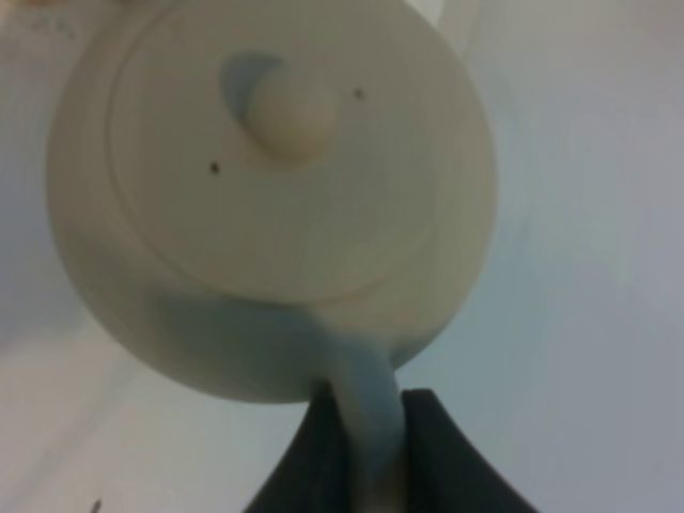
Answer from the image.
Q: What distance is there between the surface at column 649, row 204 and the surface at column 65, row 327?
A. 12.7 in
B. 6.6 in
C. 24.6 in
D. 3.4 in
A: A
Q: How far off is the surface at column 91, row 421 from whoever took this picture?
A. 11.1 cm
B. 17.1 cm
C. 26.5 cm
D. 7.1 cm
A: C
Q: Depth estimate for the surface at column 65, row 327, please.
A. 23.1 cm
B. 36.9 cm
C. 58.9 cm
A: A
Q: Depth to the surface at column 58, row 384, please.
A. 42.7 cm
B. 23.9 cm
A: B
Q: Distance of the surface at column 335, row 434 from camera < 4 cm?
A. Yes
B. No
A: B
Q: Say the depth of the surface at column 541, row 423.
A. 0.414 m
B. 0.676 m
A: A
